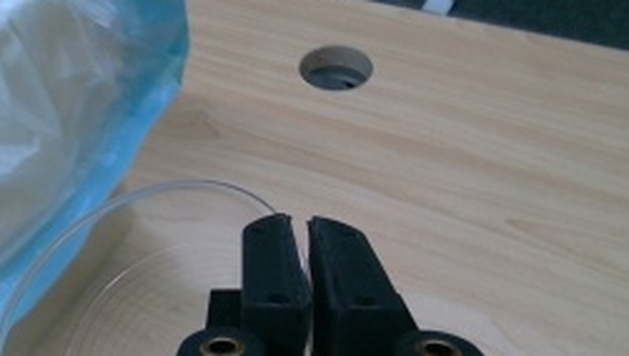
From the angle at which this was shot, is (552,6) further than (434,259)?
Yes

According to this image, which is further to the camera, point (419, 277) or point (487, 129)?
point (487, 129)

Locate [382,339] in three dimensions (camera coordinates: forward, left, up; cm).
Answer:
(7.6, -0.9, -2.3)

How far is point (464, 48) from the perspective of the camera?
0.399 m

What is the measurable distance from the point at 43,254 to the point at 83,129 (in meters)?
0.050

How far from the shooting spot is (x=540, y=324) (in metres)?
0.261

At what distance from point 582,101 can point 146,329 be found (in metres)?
0.297

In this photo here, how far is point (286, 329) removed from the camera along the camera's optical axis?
76 mm

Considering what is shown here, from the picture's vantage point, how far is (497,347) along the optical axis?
0.828ft

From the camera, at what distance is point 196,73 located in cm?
37.9

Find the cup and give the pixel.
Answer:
(98, 226)

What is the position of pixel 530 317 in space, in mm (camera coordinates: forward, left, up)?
(263, -100, -66)

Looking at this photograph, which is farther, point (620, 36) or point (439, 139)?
point (620, 36)

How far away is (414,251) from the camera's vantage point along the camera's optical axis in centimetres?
28.6

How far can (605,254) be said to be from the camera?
0.947 ft

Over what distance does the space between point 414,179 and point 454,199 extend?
0.081ft

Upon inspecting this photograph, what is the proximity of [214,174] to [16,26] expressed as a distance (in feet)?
0.525

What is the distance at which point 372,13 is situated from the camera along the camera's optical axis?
428 mm
